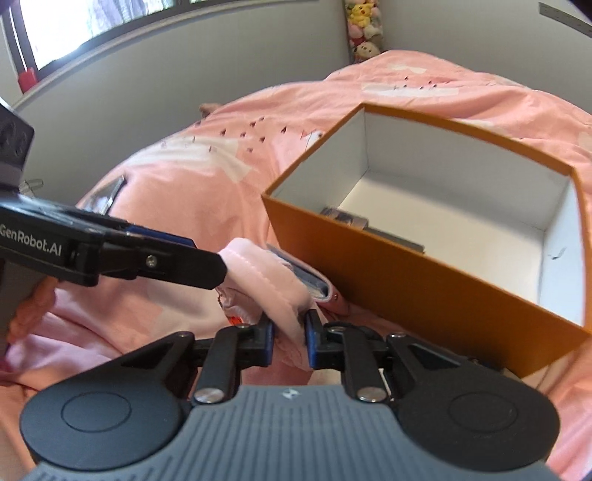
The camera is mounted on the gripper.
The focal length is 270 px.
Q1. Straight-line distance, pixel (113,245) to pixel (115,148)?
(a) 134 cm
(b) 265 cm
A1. a

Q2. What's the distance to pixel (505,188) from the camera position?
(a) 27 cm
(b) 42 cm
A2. a

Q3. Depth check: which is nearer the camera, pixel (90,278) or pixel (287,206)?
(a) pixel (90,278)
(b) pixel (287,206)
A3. a

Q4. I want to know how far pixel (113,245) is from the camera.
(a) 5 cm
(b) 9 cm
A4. b

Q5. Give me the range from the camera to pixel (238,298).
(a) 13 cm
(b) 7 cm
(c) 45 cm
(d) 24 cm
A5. a

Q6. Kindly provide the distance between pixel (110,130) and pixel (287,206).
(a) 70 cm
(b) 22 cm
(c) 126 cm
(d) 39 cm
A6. c

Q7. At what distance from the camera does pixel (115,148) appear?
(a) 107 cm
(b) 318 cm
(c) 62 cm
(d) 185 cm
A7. a

